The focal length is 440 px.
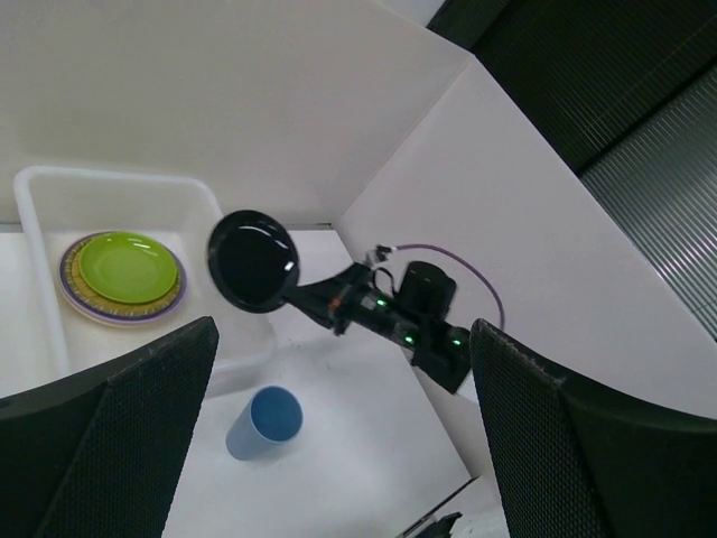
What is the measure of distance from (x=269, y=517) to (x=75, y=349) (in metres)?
0.393

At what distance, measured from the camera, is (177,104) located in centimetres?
69.7

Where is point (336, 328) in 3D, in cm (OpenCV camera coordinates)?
(-3.2, 8.2, 64.5)

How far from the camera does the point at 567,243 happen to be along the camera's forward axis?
32.49 inches

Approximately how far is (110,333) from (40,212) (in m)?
0.222

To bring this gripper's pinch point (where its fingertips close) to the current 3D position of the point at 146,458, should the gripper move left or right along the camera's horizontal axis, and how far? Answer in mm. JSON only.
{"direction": "left", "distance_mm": 42}

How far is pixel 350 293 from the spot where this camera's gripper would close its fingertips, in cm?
47.4

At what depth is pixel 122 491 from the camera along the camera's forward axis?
0.294ft

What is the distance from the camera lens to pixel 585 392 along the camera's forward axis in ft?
0.274

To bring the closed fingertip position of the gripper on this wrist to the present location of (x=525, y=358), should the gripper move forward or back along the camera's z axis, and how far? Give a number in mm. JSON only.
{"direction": "back", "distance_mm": 45}

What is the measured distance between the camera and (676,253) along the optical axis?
1.750m

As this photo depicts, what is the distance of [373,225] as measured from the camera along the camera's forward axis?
116.3cm

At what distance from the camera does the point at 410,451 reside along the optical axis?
2.998 feet

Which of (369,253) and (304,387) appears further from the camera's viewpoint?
(304,387)

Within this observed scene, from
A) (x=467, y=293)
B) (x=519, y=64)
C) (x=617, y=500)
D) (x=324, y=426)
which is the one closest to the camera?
(x=617, y=500)

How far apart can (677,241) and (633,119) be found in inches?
21.04

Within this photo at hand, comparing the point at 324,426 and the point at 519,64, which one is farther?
the point at 519,64

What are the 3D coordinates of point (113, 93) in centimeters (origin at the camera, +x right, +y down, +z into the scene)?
(-35.5, -26.0, 63.2)

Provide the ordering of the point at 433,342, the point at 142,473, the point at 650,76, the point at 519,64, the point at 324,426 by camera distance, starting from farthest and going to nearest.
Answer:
the point at 519,64
the point at 650,76
the point at 324,426
the point at 433,342
the point at 142,473

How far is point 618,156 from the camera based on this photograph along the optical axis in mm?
1859

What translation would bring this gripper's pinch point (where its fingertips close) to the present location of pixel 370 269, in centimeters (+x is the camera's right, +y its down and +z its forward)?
(2.3, -2.2, 50.4)

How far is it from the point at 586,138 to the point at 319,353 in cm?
167.6

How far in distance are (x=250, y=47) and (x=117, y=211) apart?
0.375m

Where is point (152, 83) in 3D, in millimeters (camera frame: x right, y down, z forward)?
(-306, -282, 649)

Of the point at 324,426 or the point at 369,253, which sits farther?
the point at 324,426

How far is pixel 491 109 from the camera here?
0.912m

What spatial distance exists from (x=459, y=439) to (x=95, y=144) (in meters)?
0.927
